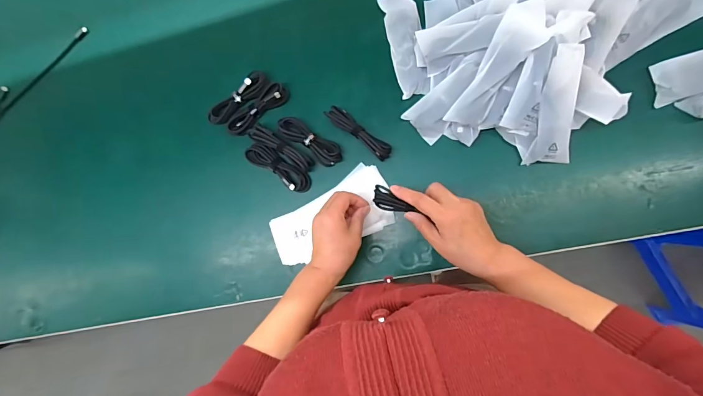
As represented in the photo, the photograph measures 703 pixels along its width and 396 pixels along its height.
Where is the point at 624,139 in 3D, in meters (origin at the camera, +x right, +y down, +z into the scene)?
(0.366, -0.079, 0.484)

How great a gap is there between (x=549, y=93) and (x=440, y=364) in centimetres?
37.4

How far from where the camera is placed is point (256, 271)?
57.4cm

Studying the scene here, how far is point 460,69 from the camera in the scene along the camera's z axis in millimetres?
487

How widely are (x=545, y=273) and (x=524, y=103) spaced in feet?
0.705

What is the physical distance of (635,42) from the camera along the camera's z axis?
0.472m

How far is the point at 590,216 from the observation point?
0.494 m

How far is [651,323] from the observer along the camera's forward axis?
338mm

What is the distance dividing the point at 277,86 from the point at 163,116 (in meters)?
0.241

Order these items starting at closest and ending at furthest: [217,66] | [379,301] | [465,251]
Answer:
1. [379,301]
2. [465,251]
3. [217,66]

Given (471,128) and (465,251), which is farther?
(471,128)

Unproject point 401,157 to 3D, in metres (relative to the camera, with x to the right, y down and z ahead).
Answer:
(0.075, -0.061, 0.545)

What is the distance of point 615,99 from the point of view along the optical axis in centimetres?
41.7

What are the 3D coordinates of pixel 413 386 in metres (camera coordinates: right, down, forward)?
(0.034, 0.105, 0.201)

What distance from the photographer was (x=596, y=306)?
365 mm

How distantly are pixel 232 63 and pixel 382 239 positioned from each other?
1.328ft

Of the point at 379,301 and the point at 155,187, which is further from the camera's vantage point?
the point at 155,187

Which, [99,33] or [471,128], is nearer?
[471,128]

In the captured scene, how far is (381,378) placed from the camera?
207 mm

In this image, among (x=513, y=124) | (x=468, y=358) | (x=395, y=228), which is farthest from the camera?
(x=395, y=228)

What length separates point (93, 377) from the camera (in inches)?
72.32

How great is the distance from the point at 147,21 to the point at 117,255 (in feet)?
1.400

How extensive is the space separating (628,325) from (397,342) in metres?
0.260
